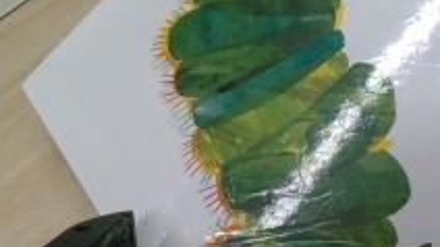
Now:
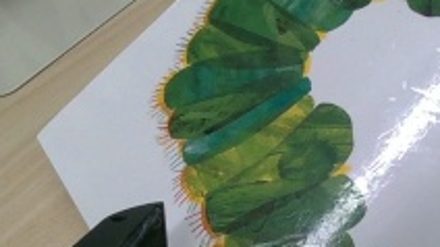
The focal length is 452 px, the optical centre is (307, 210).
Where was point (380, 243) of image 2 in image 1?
[427, 234]
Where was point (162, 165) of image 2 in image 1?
[170, 126]
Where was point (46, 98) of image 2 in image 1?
[23, 39]
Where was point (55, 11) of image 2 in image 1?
out of view
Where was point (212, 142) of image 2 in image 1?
[227, 102]
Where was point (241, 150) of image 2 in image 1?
[262, 114]
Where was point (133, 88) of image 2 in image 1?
[137, 36]
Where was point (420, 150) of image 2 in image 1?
out of view
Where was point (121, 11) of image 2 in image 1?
out of view
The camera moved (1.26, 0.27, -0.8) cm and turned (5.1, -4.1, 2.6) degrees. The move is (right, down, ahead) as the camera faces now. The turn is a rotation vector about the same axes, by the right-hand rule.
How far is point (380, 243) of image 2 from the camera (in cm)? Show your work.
In image 1: (427, 234)
Lens distortion: small
Corrected for the turn = (427, 234) rotated by (-5.1, 4.1, -2.6) degrees = (465, 269)
Shift in x = 465 − 380 = 85 px
Pixels from centre = 465 − 307 = 158 px
Depth = (focal length × move right − pixels from centre × move ahead) ÷ shift = (452 × 1.26 − 158 × (-0.8)) ÷ 85 = (569.52 − (-126.4)) ÷ 85 = 695.92 ÷ 85 = 8.2 cm
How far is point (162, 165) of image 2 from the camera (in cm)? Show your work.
In image 1: (170, 126)
Lens distortion: small
Corrected for the turn = (170, 126) rotated by (-5.1, 4.1, -2.6) degrees = (203, 174)
Shift in x = 203 − 162 = 41 px
Pixels from centre = 203 − 307 = -104 px
Depth = (focal length × move right − pixels from centre × move ahead) ÷ shift = (452 × 1.26 − (-104) × (-0.8)) ÷ 41 = (569.52 − 83.2) ÷ 41 = 486.32 ÷ 41 = 11.9 cm
